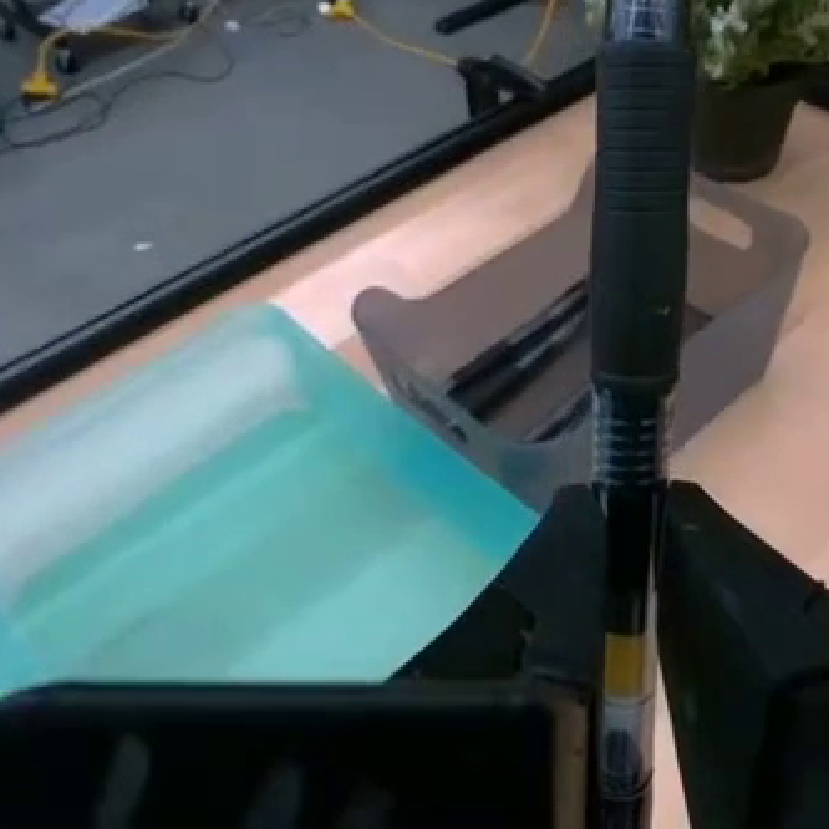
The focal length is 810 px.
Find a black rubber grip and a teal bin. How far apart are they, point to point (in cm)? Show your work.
Black rubber grip: at (643, 68), depth ≈ 8.2 cm
Teal bin: at (230, 531), depth ≈ 39.3 cm
Difference in the image plane ≈ 18.9 cm
Depth difference = 39.3 − 8.2 = 31.1 cm
Straight-line distance = √(difference in the image plane² + depth difference²) = √(18.9² + 31.1²) = 36.4 cm
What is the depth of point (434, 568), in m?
0.37
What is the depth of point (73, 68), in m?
2.97
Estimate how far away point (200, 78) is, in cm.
282.2
